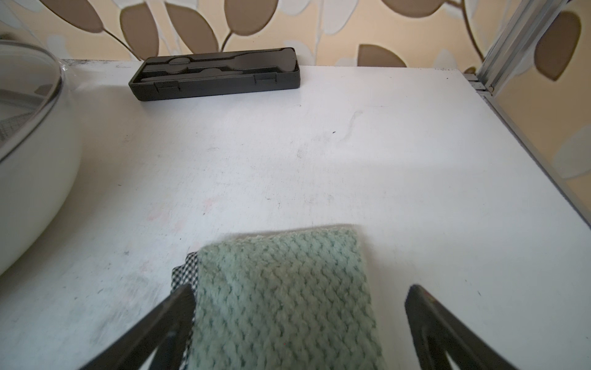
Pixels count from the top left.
the cloth at (x=280, y=281) camera distance: 14 cm
true distance the white table at (x=319, y=161) to the point at (x=473, y=53): 38 cm
farther-by the point at (x=473, y=53) vs the white table at (x=319, y=161): 14 cm
the point at (x=489, y=260) z-depth: 17 cm
camera depth of the point at (x=81, y=353): 13 cm
farther object (the point at (x=477, y=252) | the point at (x=316, y=82)): the point at (x=316, y=82)
foreground pick, the point at (x=416, y=331) vs the point at (x=421, y=70): the point at (x=416, y=331)
